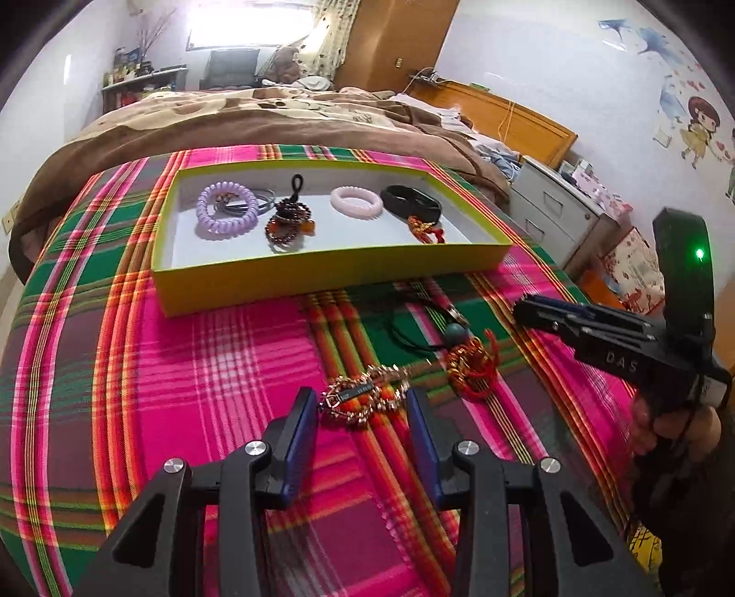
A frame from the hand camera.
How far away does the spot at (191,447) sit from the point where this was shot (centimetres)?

9.6

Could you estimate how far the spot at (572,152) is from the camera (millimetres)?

964

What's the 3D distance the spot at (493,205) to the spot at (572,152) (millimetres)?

1241

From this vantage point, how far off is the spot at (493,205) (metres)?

0.399

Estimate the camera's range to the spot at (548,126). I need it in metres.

0.979

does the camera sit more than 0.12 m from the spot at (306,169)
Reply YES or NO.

YES

